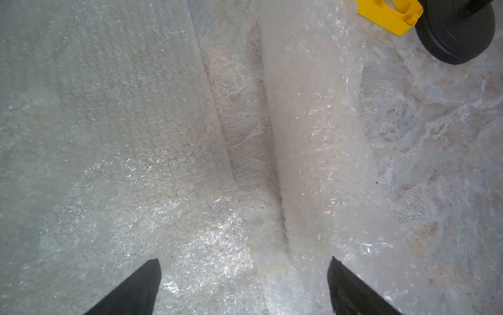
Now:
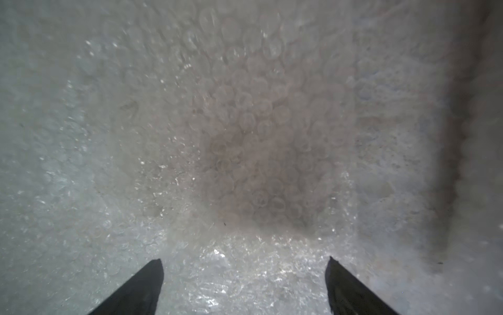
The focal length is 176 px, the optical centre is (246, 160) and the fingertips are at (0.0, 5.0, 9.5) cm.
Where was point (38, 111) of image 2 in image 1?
[48, 200]
